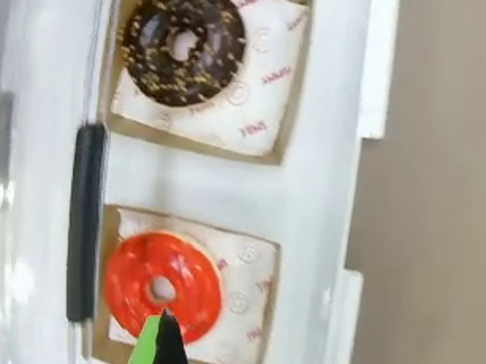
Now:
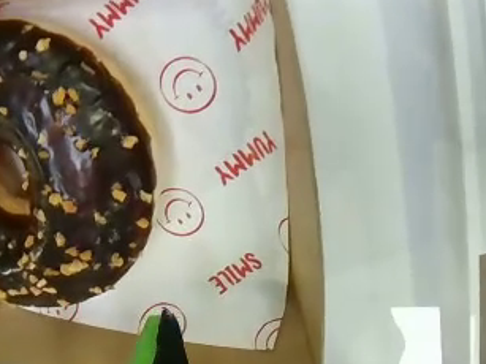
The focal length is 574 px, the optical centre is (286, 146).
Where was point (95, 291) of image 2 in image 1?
[200, 97]
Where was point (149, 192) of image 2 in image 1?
[240, 64]
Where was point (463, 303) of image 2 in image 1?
[350, 167]
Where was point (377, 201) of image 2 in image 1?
[324, 110]
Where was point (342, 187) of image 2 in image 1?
[311, 99]
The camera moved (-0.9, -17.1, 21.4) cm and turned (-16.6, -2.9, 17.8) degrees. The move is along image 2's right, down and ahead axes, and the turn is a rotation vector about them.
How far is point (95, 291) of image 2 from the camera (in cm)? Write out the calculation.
Match in image 1: (200, 97)
Lens distortion: too large to triangulate
Depth ≈ 16.4 cm
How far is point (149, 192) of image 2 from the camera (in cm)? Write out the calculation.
Match in image 1: (240, 64)
Lens distortion: small
Corrected for the turn = (240, 64) rotated by (16.6, 2.9, -17.8) degrees = (214, -99)
Parallax in y = -99 − 192 = -291 px
Pixels from centre = -99 − 146 = -245 px
Depth = (focal length × move down − pixels from centre × move ahead) / parallax = (574 × (-17.1) − (-245) × 21.4) / (-291) = (-9815.4 − (-5243)) / (-291) = -4572.4 / (-291) = 15.7 cm
